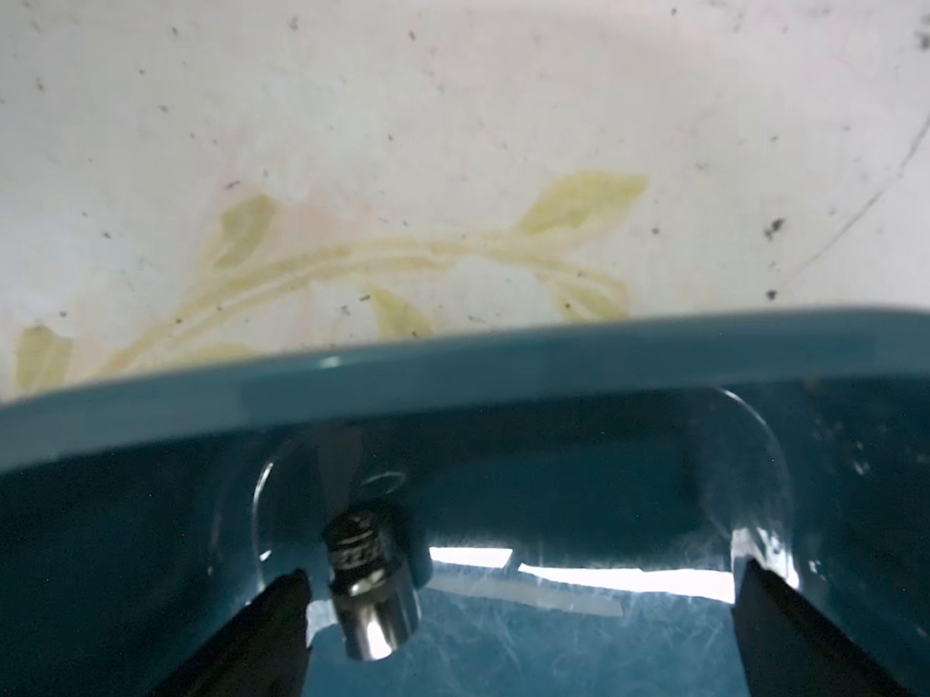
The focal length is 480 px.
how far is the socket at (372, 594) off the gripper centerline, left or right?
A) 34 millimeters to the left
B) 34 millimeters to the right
A) 34 millimeters to the left
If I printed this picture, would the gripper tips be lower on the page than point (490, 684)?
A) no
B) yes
A) no
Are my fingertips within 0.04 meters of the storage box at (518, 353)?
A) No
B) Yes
A) No
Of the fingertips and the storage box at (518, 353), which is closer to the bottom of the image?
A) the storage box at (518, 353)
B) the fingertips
B) the fingertips
